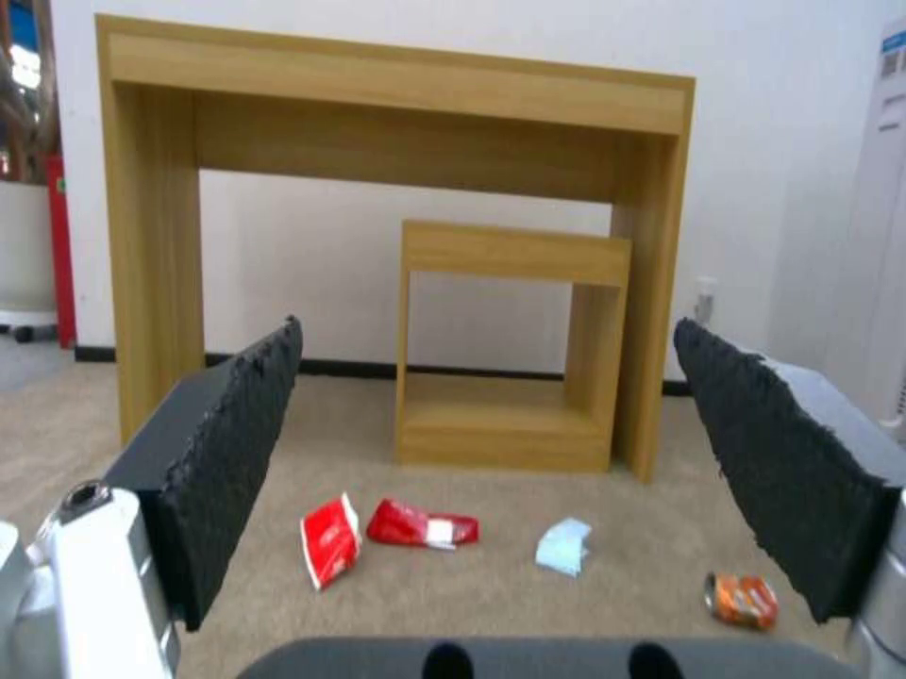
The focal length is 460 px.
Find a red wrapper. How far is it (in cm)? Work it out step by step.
Location: (397, 524)
Edge pixels: (372, 518), (477, 536)
Size in pixels = √((477 − 372)² + (536 − 518)²) = 107 px
True size ≈ 21.0 cm
Distance from the camera = focal length × true size / size in pixels = 460 × 21.0 / 107 = 90.3 cm
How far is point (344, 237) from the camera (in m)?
1.676
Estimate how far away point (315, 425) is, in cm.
134.2
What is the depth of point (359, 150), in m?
1.334
